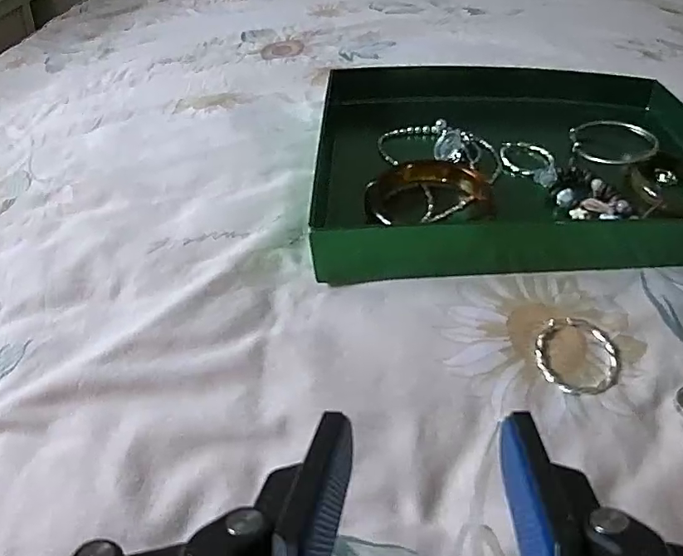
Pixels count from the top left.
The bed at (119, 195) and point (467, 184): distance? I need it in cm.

Around 24.9cm.

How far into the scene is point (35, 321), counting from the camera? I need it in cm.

26.8cm.

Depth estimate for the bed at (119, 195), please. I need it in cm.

It's about 35.2cm away.

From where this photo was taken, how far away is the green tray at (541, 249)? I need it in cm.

The depth is 24.7cm.

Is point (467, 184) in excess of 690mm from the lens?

Nope.

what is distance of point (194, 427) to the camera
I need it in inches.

Somewhere near 8.2in.

